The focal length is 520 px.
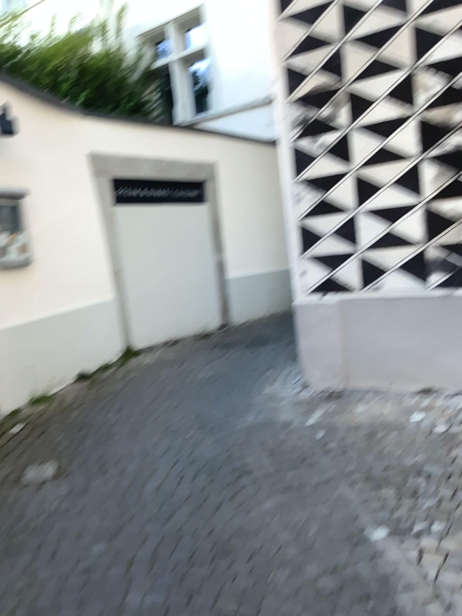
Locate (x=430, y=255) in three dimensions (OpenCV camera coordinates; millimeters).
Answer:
(1250, -287, 3213)

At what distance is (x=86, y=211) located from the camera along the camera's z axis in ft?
16.3

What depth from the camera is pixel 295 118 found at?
3.55 m

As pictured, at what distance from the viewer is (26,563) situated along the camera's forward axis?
79.3 inches

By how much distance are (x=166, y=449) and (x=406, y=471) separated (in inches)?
50.4

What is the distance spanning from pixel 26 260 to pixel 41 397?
1068mm

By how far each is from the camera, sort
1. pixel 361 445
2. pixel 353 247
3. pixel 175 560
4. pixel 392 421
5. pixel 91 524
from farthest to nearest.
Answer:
pixel 353 247 → pixel 392 421 → pixel 361 445 → pixel 91 524 → pixel 175 560

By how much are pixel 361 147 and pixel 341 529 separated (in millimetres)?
2320

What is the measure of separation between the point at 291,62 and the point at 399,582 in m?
3.10

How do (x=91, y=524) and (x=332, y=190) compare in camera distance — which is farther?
(x=332, y=190)

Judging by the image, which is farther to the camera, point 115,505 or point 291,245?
point 291,245

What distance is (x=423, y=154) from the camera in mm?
3131

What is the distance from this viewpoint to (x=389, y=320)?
11.3ft

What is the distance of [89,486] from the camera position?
101 inches

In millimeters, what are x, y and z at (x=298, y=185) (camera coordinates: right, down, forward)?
(480, -814, 3623)

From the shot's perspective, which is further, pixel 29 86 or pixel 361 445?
pixel 29 86

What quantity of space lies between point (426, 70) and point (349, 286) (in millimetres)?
1402

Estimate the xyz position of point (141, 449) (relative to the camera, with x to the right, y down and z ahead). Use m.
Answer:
(-0.50, 0.84, 2.92)

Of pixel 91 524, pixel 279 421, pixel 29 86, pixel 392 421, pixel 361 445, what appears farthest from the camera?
pixel 29 86

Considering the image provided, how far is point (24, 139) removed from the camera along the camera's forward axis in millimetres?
4160

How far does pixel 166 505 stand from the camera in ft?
7.68

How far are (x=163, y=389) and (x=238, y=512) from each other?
1.81 meters

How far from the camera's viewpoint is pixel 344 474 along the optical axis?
2518 millimetres
